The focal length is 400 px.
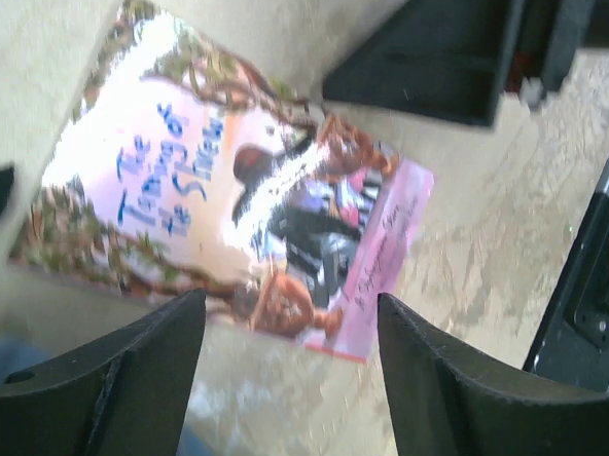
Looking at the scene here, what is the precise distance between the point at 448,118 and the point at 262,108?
9.9 cm

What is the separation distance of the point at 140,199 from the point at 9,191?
0.052 meters

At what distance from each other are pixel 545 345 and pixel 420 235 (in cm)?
17.3

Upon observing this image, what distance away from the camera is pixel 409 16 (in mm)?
161

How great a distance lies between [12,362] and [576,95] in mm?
451

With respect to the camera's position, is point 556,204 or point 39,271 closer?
point 39,271

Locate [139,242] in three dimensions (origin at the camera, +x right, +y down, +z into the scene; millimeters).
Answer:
(-80, 7, 194)

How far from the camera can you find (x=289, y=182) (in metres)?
0.229

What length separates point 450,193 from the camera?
0.288 m

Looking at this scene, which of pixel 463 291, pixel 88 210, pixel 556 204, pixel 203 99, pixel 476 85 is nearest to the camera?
pixel 476 85

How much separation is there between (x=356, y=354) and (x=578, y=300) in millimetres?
230

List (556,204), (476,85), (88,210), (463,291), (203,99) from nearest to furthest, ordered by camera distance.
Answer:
(476,85) → (88,210) → (203,99) → (463,291) → (556,204)

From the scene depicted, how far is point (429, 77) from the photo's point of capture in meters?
0.168

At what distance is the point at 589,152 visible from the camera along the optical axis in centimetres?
36.8

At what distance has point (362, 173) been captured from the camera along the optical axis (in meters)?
0.247

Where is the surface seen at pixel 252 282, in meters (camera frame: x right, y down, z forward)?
(-0.029, 0.030, 0.221)

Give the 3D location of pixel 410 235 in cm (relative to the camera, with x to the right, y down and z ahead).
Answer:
(7.1, 0.5, 26.8)

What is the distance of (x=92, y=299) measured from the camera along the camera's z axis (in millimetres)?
186

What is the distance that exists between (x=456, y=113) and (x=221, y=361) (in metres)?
0.168

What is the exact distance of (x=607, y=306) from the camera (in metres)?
0.362

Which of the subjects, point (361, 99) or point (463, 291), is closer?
point (361, 99)

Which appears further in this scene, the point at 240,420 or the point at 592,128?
the point at 592,128

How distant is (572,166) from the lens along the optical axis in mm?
356
